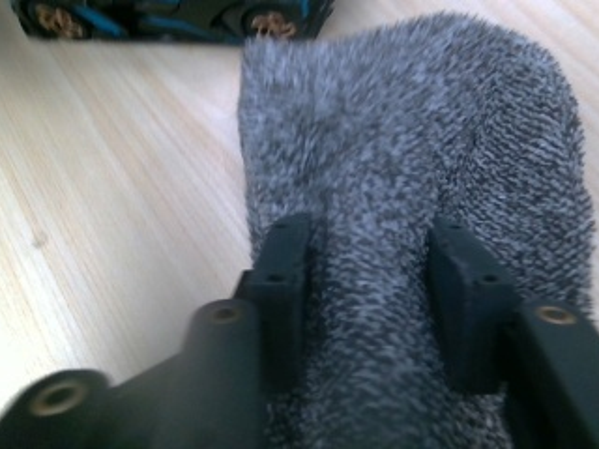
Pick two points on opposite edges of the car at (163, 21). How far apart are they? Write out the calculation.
Actual span ≈ 12.5 cm
Endpoints: (19, 21), (324, 21)
Apparent span = 324 - 19 = 305 px
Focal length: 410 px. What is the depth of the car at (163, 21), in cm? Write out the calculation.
Distance = focal length × actual span / apparent span = 410 × 12.5 / 305 = 16.8 cm
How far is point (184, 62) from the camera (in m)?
0.17
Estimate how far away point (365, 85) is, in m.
0.11
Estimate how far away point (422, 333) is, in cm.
7.7
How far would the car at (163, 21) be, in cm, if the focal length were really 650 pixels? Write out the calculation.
Distance = focal length × actual span / apparent span = 650 × 12.5 / 305 = 26.6 cm
